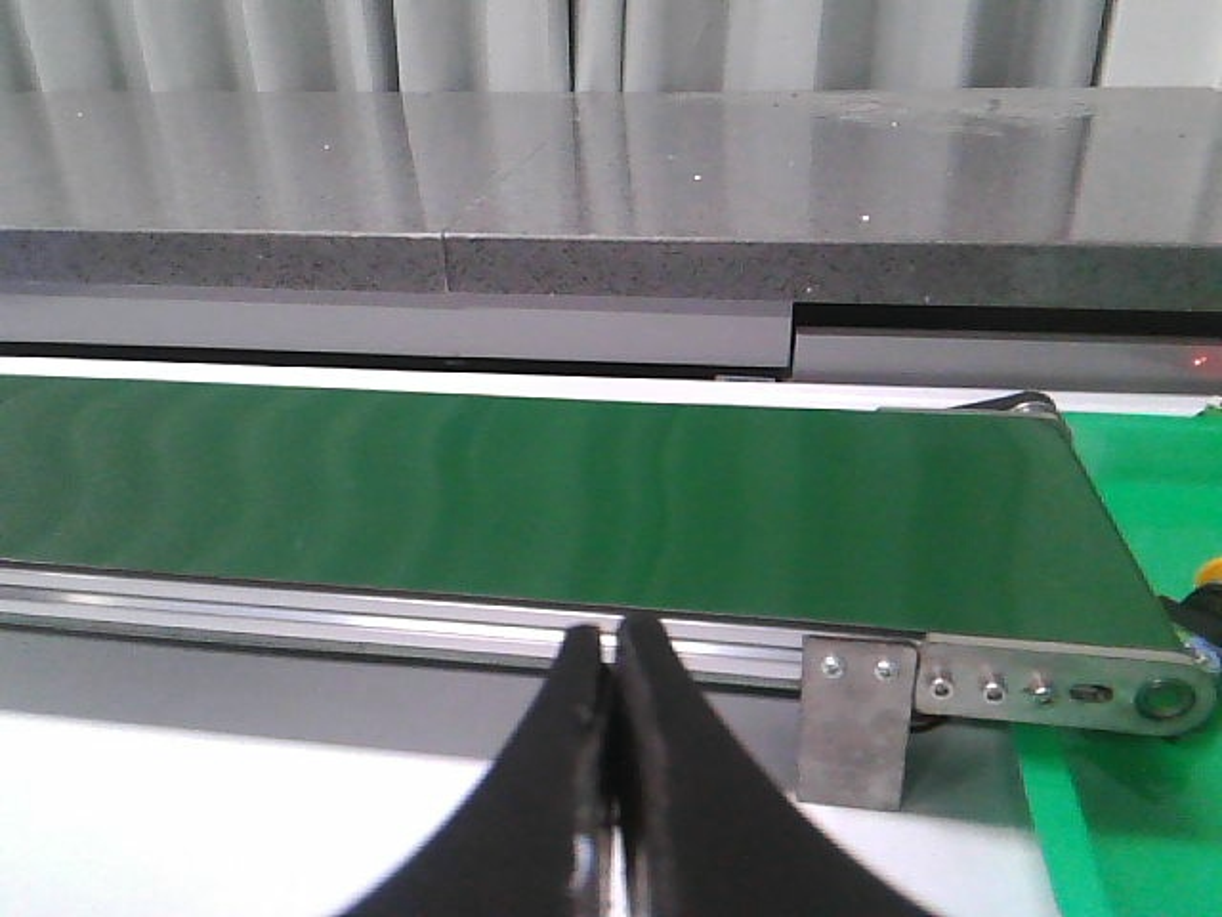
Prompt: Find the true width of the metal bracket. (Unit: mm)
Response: 33 millimeters or so.

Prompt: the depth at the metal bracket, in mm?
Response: Somewhere near 300 millimeters.

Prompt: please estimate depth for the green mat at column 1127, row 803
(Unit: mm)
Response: Around 312 millimeters.

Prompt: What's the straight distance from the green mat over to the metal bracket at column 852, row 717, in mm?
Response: 99 millimeters or so.

